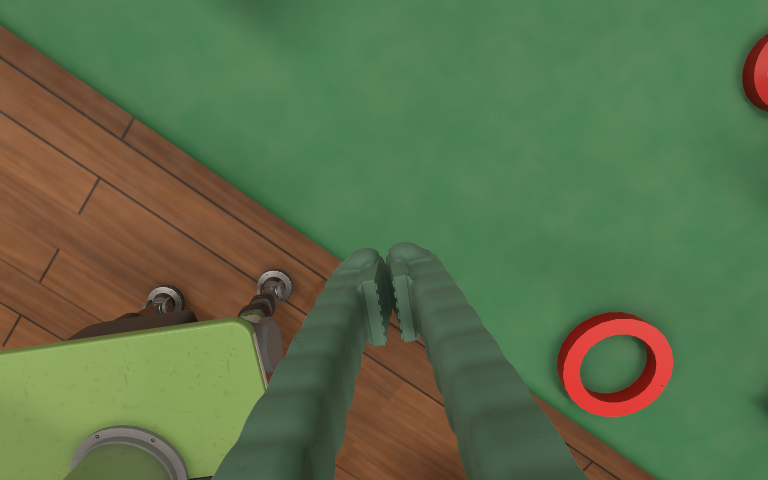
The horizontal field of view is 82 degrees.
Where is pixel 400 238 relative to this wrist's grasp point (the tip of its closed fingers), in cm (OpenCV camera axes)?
(1.3, -2.5, 18.0)

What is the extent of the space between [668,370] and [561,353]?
4.01 inches

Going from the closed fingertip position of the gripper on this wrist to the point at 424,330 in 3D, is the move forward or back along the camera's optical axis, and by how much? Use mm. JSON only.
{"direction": "back", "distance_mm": 65}

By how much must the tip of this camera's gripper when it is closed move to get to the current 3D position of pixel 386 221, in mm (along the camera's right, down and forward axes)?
(0, -41, 177)

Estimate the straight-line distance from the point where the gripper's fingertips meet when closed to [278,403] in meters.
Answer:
0.123

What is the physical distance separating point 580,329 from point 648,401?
0.102m

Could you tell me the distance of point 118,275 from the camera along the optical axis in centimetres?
121.4

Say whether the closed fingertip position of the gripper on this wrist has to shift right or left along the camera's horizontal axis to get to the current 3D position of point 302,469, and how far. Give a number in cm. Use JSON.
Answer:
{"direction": "left", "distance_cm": 2.1}

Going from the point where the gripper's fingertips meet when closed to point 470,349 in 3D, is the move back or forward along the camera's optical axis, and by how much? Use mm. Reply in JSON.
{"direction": "back", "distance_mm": 106}

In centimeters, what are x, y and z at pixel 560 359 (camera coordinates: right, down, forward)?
(17.4, 11.8, 43.4)

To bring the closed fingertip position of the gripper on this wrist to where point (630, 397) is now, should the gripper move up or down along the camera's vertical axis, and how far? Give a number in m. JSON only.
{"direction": "down", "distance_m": 0.132}

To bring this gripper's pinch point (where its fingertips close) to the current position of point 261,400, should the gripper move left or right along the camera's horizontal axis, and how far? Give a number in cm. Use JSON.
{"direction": "left", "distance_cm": 3.5}

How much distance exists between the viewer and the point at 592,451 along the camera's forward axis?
1341 millimetres

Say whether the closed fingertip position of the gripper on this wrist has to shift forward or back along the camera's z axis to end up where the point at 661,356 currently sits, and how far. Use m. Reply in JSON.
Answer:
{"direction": "forward", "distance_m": 0.190}

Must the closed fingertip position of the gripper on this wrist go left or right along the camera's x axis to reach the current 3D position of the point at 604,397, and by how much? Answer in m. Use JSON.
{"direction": "right", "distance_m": 0.220}

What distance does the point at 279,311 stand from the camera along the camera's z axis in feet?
4.058

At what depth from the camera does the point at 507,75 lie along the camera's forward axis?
37.8 centimetres

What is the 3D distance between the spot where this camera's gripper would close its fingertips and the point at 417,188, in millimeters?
186

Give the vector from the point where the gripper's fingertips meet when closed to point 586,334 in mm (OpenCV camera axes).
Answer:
(190, 66, 185)

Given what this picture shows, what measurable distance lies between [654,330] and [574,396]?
98 mm
